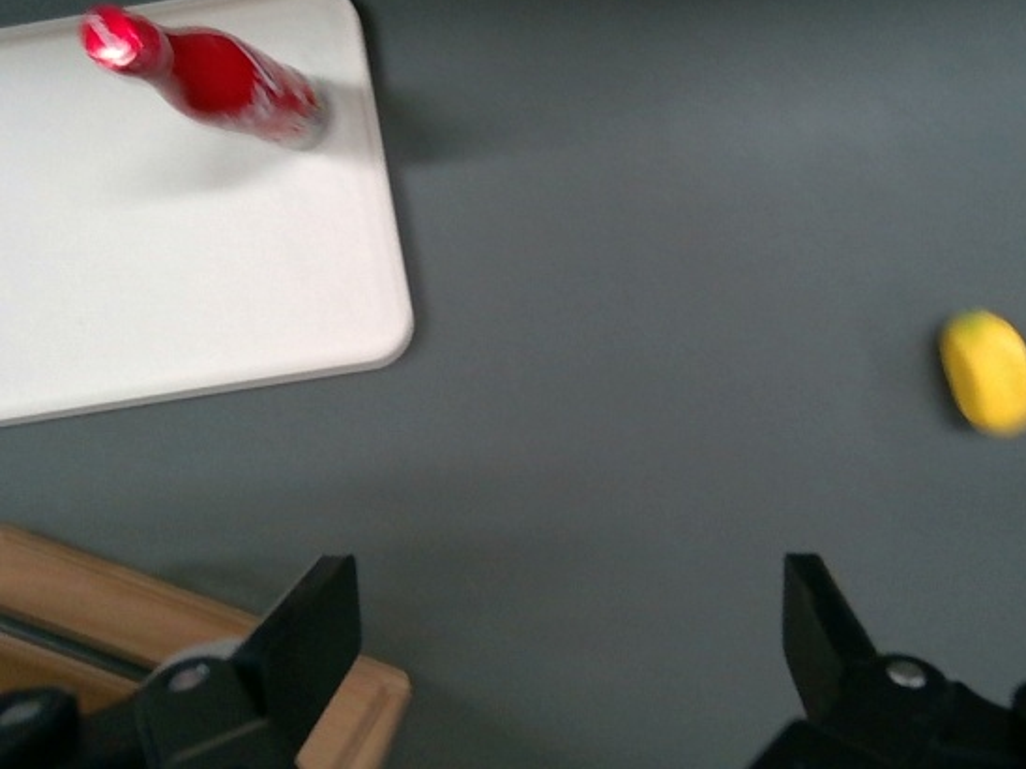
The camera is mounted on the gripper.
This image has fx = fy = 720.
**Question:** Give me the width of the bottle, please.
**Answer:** 1.9 inches

